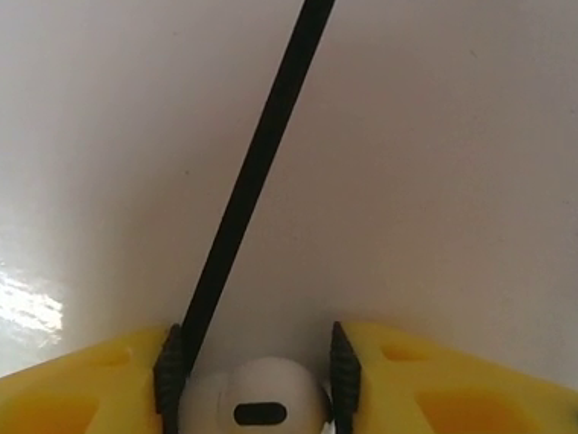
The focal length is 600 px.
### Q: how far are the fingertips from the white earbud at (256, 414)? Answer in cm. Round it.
Distance is 1 cm.

